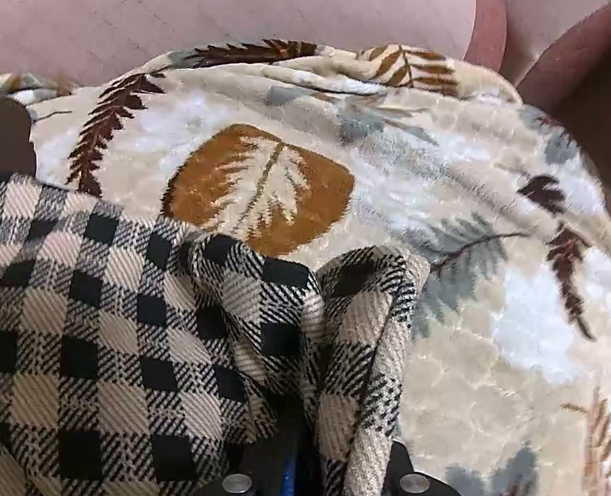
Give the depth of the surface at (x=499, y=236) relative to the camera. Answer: The surface at (x=499, y=236) sits about 290 mm away.
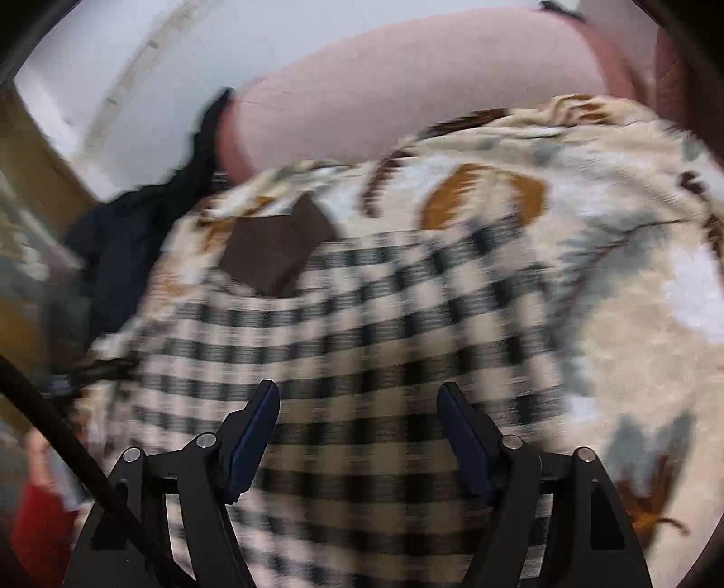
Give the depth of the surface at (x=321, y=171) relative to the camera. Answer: The surface at (x=321, y=171) sits about 402 mm away.
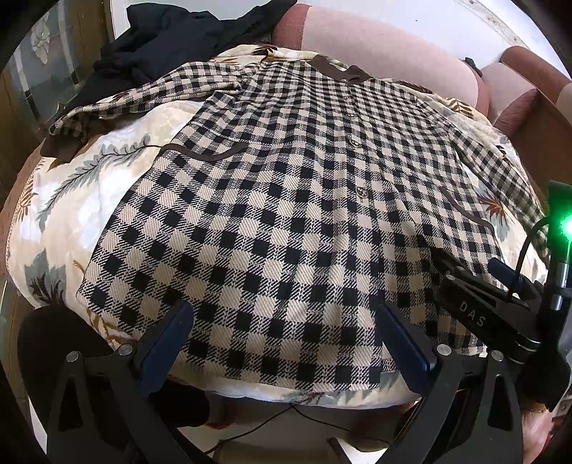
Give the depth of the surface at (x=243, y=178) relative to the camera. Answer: The surface at (x=243, y=178) sits about 200 mm away.
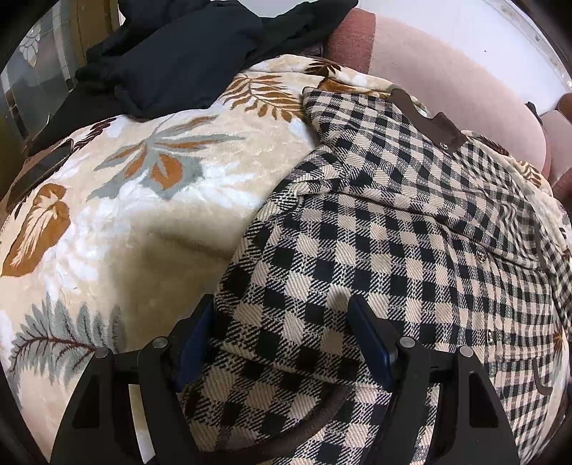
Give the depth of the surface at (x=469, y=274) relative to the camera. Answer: The surface at (x=469, y=274) sits about 136 mm away.
